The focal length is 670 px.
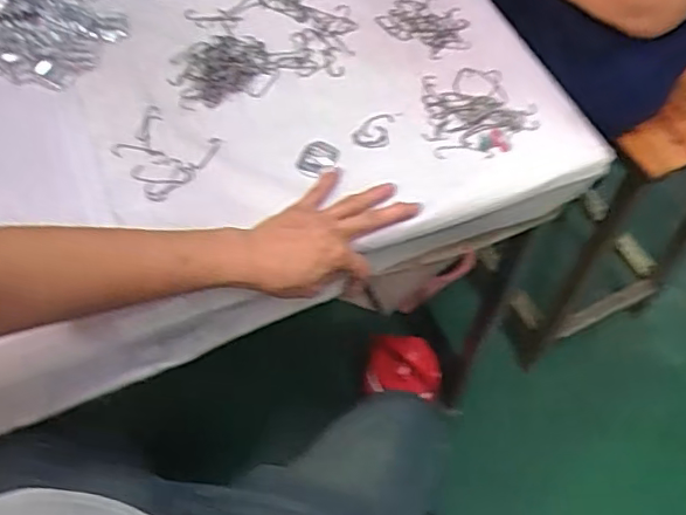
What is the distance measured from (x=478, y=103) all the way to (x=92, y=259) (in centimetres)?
39.0

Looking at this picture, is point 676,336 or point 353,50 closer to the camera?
point 353,50

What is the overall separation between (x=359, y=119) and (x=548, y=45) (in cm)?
28.5

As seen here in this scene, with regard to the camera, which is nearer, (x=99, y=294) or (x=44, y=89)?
(x=99, y=294)

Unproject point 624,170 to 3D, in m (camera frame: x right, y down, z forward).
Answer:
(0.376, -0.116, 0.898)

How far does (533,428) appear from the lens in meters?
1.319

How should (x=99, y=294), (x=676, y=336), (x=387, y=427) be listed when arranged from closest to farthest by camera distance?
(x=99, y=294)
(x=387, y=427)
(x=676, y=336)

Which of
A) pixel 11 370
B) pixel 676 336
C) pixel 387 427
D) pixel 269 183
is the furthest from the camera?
pixel 676 336

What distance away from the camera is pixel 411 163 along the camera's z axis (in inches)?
24.35

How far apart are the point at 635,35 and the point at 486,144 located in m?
0.200

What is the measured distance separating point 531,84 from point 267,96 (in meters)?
0.260

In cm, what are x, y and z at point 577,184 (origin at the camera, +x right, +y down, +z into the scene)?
(22.3, -6.9, 63.9)

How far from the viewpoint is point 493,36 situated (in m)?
0.708

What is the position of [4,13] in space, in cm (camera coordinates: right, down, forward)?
(-34.1, -24.5, 67.7)

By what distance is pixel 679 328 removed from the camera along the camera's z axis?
1.414 m

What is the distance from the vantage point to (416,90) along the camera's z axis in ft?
2.169

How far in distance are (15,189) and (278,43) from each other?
0.288 meters

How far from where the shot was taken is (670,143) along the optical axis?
33.42 inches

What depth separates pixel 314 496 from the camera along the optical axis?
0.544 metres

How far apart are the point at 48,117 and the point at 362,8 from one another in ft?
1.114

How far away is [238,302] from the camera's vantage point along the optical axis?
0.563 m

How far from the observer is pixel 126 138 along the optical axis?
2.042 ft

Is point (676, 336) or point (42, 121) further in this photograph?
point (676, 336)
